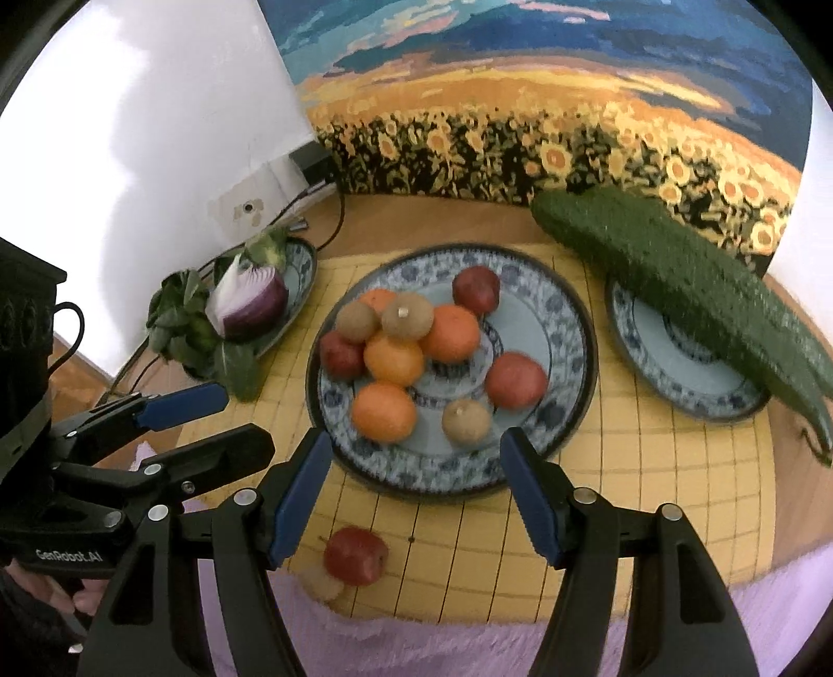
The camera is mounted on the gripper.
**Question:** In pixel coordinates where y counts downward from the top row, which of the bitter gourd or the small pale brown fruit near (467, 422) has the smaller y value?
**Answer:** the bitter gourd

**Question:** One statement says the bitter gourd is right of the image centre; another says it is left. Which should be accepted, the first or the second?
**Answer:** the first

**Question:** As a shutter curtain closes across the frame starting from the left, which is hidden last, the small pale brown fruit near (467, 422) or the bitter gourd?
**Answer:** the bitter gourd

